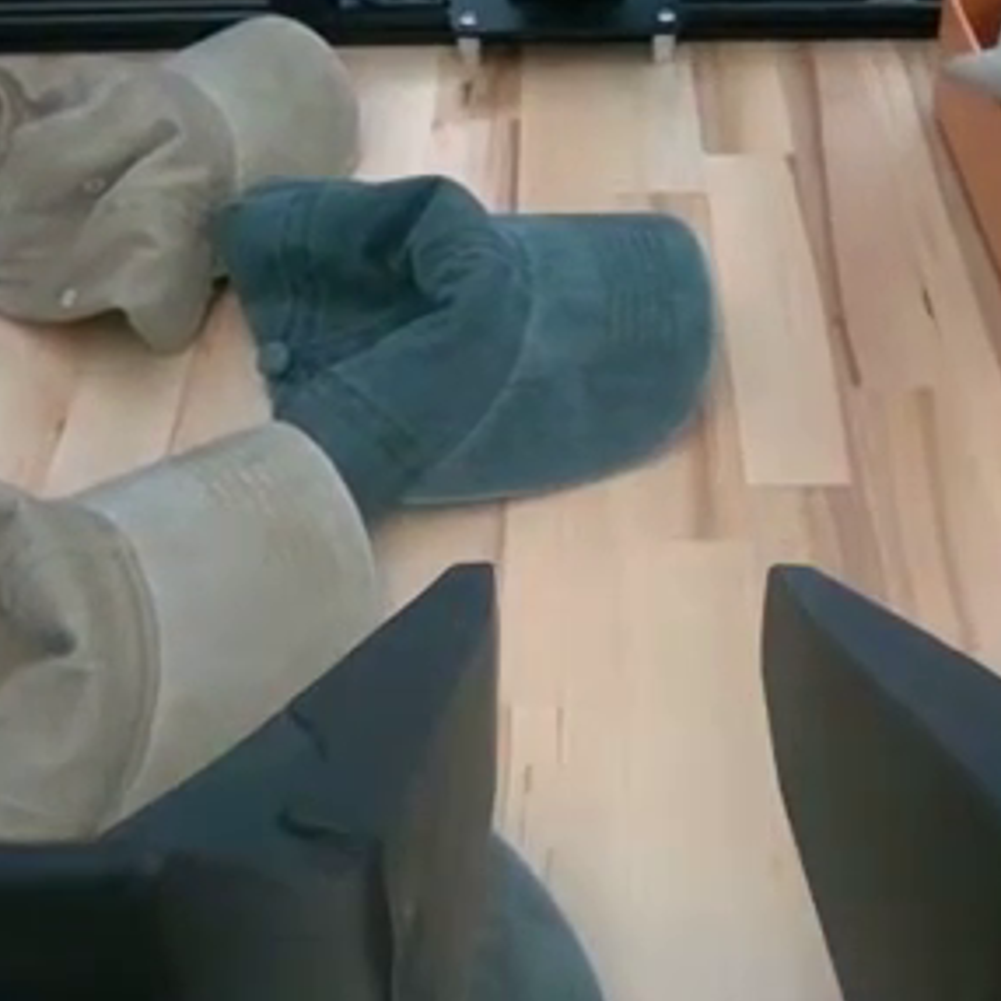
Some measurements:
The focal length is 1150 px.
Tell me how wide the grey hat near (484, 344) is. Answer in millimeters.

123 mm.

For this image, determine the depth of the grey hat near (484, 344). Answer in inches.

16.5 in.

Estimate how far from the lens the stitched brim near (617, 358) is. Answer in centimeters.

44.0 cm.

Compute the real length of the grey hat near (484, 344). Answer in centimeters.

18.6 cm.

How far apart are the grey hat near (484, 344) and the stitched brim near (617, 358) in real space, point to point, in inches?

2.1 in.

